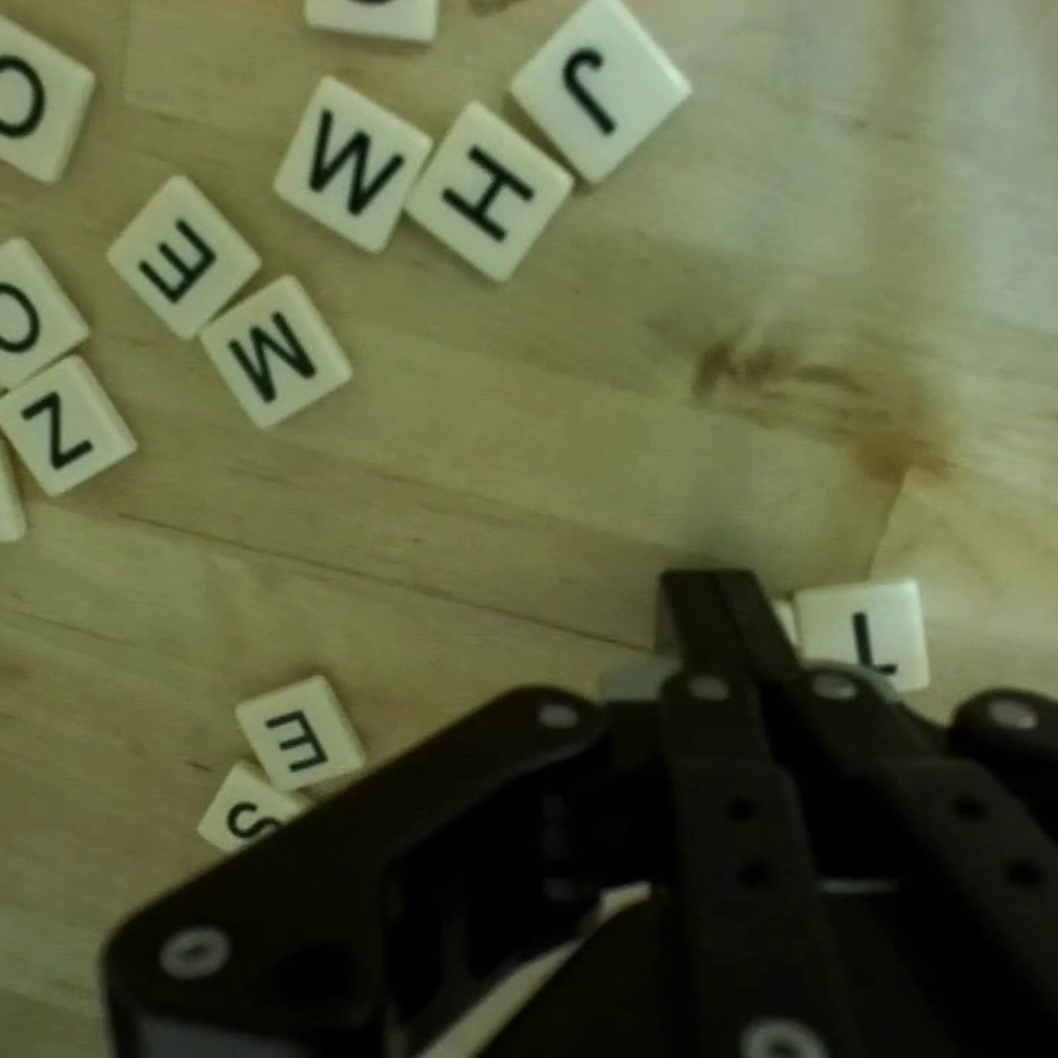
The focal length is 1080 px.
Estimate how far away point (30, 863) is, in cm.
22.3
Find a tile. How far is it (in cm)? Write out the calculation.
Location: (490, 193)
Edges: (449, 245), (526, 139)
Size in the image = sqrt((526 - 449)^2 + (245 - 139)^2) = 131 px
Actual size ≈ 1.8 cm
Distance from the camera = focal length * actual size / size in the image = 1080 * 1.8 / 131 = 14.8 cm
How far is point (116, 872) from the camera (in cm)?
22.0
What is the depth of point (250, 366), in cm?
17.3
